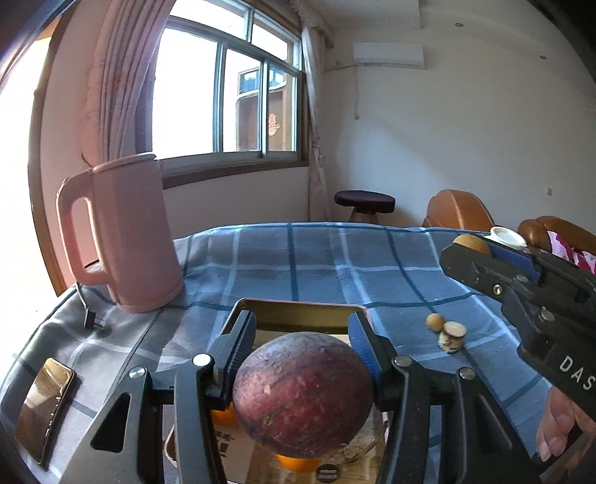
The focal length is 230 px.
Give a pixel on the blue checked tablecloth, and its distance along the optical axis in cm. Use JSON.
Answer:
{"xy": [335, 268], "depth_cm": 40.4}

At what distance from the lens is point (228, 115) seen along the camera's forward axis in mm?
1353

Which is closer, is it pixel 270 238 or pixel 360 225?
pixel 270 238

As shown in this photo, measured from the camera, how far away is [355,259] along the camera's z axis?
0.423 metres

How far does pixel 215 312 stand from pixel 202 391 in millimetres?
253

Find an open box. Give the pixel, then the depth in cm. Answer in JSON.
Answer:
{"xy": [301, 310], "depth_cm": 25.9}

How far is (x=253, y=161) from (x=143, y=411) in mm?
1811

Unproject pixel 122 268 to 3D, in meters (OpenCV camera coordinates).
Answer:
(-0.257, 0.018, 0.259)

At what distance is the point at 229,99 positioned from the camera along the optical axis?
1.301m

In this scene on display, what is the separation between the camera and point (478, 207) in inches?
44.40

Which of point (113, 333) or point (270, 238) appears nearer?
point (113, 333)

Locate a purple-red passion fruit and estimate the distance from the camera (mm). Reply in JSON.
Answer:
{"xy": [301, 394], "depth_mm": 56}

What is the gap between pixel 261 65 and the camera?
1.423 meters

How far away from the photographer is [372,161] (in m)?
2.361

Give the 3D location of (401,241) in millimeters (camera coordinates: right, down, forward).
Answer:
(215, -32, 454)

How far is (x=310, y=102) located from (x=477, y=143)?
1878 mm

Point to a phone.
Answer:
[44,405]

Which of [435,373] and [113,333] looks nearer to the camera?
[435,373]

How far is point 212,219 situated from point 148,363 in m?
1.269

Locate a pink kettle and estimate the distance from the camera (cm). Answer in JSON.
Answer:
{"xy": [127, 238], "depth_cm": 25.3}

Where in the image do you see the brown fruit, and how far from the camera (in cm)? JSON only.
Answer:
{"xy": [471, 244], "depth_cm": 10.2}

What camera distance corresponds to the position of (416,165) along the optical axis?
2147mm

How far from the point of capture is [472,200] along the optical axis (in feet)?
3.887
